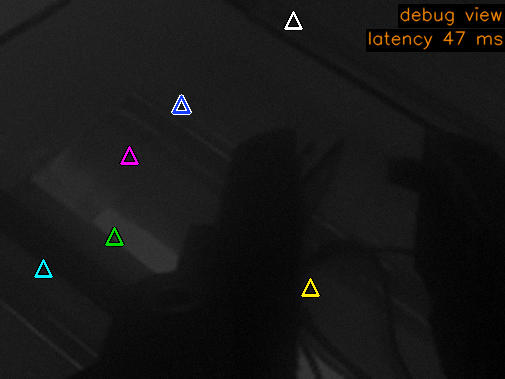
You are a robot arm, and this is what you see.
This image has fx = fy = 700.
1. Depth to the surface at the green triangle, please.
0.167 meters
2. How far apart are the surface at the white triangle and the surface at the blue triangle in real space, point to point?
0.045 meters
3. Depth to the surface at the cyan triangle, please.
0.162 meters
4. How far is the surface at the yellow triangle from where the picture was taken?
0.164 meters
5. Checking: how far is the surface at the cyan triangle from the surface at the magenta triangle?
0.036 meters
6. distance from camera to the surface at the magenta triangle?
0.180 meters
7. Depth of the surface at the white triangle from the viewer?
0.156 meters
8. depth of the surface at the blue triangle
0.188 meters
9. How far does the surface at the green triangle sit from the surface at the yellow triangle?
0.047 meters
